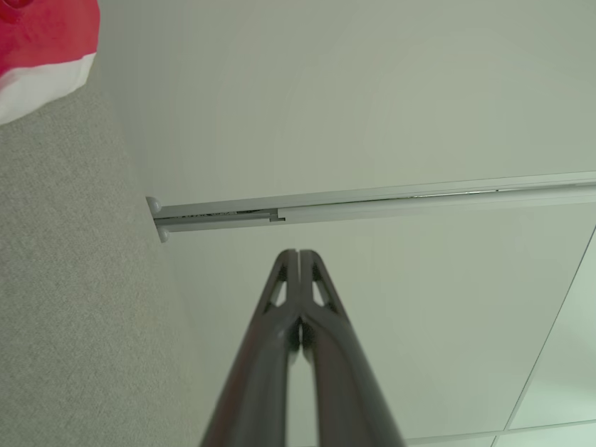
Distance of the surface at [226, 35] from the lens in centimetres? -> 58.1
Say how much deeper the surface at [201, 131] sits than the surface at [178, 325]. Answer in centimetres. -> 23.7
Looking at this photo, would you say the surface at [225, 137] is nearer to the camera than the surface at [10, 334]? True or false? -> false
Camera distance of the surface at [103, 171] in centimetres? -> 28.3
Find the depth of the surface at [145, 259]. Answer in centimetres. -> 34.2
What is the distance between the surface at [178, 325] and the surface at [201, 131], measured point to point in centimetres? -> 38.0
